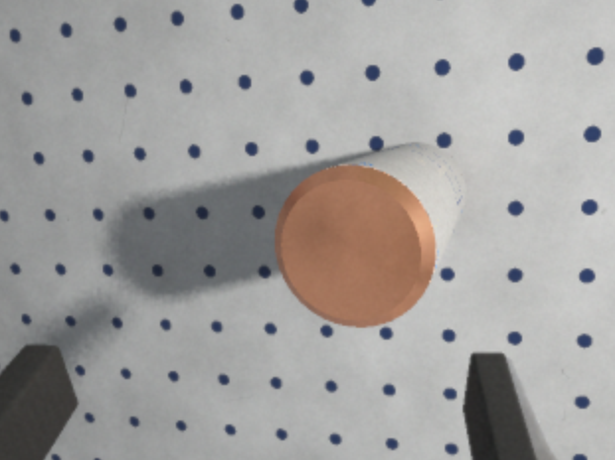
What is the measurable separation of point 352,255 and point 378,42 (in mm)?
156

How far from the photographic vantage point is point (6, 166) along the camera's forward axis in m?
0.383

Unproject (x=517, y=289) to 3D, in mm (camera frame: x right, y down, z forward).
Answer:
(113, 32, 285)

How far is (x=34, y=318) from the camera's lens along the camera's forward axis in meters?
0.404

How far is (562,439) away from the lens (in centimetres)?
29.3

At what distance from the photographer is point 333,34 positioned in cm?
29.2

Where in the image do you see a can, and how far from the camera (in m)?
[370,233], 0.167 m

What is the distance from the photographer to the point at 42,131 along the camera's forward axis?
367mm

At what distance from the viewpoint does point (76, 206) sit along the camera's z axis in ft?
1.218

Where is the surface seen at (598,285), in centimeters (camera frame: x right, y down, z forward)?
(15.1, 2.9, 27.0)

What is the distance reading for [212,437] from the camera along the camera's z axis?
0.375 meters

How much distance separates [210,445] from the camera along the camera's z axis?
37.7cm
